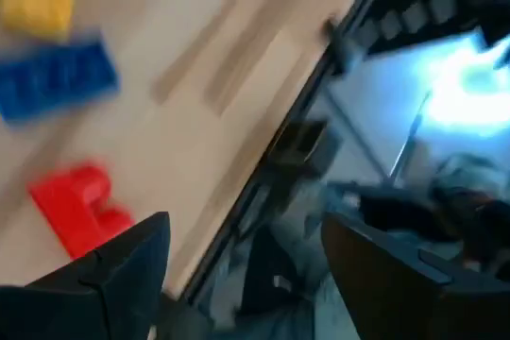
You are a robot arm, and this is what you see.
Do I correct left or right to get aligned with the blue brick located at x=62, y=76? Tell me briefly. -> Hmm, left.
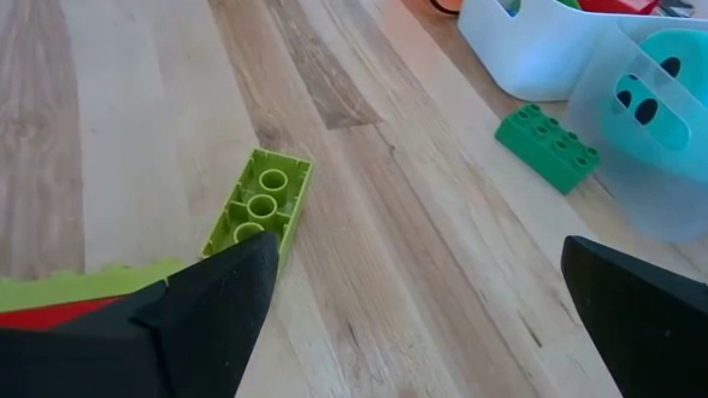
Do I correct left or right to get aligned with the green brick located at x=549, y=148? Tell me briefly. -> Hmm, right.
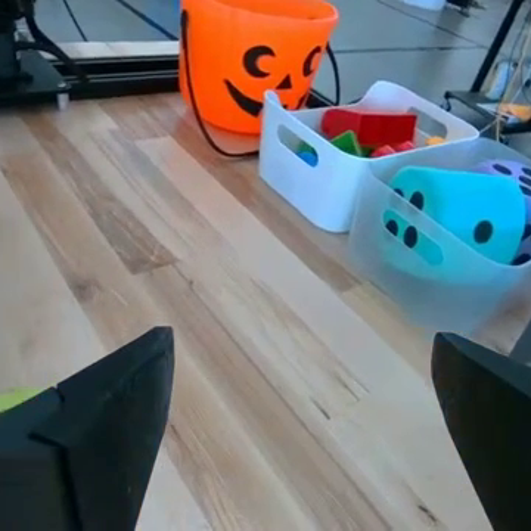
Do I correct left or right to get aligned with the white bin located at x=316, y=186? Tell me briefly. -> Hmm, right.
